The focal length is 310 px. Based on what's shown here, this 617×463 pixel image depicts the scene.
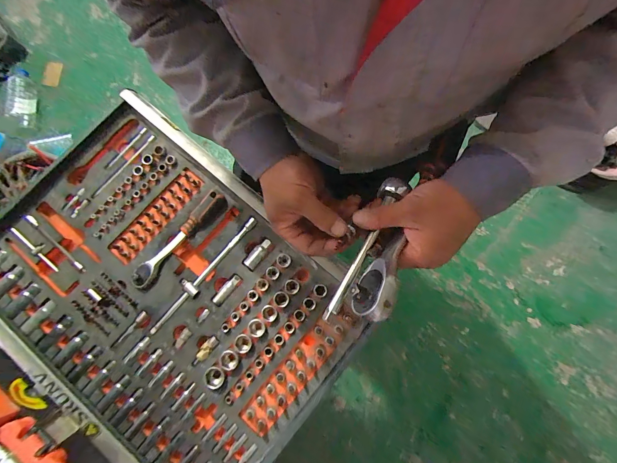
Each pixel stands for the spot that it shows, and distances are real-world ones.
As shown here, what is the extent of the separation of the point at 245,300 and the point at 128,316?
0.191 metres

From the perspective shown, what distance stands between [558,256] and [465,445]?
84.6 centimetres

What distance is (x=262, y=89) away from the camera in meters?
0.345

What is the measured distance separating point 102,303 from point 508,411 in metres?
1.423

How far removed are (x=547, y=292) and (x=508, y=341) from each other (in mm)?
256

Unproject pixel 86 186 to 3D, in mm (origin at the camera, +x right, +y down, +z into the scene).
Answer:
(-392, -80, 534)

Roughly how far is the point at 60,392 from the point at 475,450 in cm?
137.2

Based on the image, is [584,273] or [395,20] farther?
[584,273]

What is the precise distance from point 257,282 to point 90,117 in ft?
4.399

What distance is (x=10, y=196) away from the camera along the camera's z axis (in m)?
1.178

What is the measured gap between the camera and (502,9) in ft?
0.672

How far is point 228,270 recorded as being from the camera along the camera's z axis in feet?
1.703

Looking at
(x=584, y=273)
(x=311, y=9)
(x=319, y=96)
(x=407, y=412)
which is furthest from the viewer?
(x=584, y=273)

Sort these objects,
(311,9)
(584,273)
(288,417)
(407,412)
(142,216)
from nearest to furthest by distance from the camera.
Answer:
(311,9) → (288,417) → (142,216) → (407,412) → (584,273)

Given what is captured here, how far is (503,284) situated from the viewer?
1308 millimetres

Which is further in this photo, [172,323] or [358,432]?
[358,432]

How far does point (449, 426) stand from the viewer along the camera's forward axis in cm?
120.7

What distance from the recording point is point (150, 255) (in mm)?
511

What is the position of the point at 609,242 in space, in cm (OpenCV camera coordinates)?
(124.1, 4.4, 133.9)

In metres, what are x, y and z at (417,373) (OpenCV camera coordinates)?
(0.415, 0.542, 1.215)

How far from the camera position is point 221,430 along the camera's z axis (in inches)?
18.77

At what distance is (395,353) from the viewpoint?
120.2cm

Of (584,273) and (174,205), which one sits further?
(584,273)
